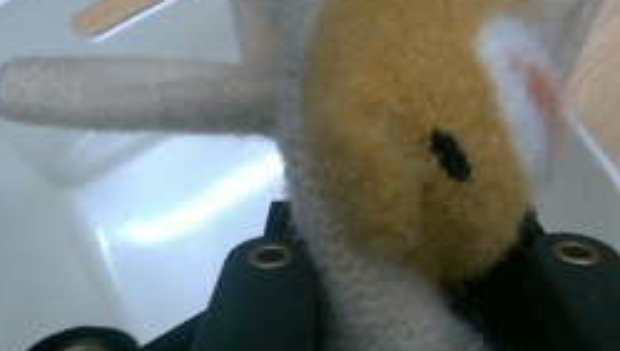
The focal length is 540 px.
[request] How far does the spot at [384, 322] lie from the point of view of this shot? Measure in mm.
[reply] About 74 mm.
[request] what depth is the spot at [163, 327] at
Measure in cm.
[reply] About 25.7 cm.
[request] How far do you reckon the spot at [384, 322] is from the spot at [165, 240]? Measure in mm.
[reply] About 210 mm.
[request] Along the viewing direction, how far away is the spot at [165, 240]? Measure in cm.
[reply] About 26.8 cm.
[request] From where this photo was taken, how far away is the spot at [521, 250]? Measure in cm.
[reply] About 8.1 cm.
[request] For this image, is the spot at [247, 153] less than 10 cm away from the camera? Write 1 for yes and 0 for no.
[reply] 0
